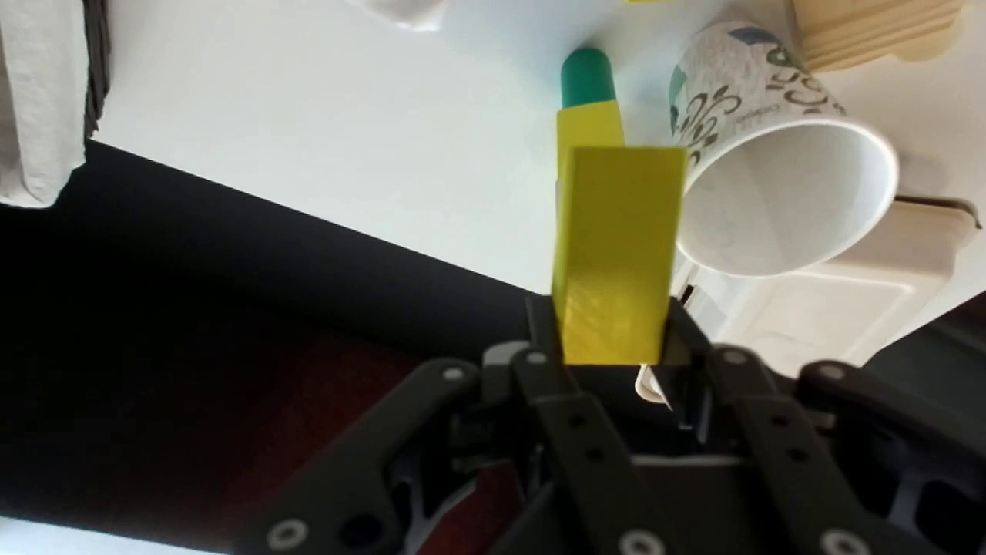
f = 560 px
> If a wiper moved leftward across the whole photo, which would it pass later, the yellow block at (625,182) or the paper cup?
the yellow block
> If the picture were reflected across its vertical centre line, is the paper cup then to the right or left of the yellow block at (625,182)?
left
> Raising the minimum range of a depth filter until one of the yellow block at (625,182) or the paper cup is dropped, which goes first?
the yellow block
> Lowering the maximum range of a depth filter until one of the paper cup or the yellow block at (625,182) is dropped, which goes first?
the paper cup
